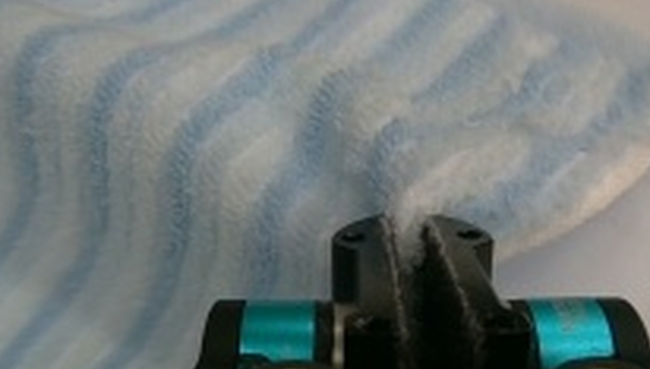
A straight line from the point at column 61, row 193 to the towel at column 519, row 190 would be 84 millimetres long.
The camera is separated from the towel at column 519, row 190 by 128 millimetres.
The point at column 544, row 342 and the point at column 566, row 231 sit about 61 millimetres from each other.
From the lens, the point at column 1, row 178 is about 134 millimetres away.
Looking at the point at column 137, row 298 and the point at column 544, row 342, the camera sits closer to the point at column 544, row 342.
